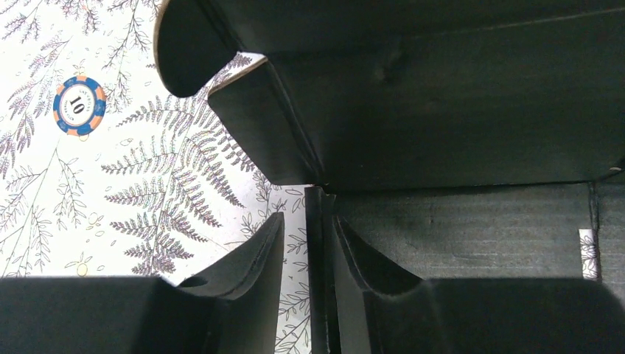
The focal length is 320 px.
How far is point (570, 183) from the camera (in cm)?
14.8
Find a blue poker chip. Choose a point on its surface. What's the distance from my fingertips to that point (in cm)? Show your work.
Where the fingertips would meet: at (309, 220), depth ≈ 14.9 cm
Blue poker chip: at (79, 107), depth ≈ 20.7 cm
Forward = object depth - fingertip depth = 20.7 - 14.9 = 5.8 cm
Right of the fingertips ≈ -15.3 cm
Down from the fingertips ≈ -6.7 cm
Straight-line distance = sqrt(forward^2 + right^2 + down^2) = sqrt(5.8^2 + (-15.3)^2 + (-6.7)^2) = 17.7 cm
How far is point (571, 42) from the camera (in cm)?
7.0
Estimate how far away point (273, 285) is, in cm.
10.1
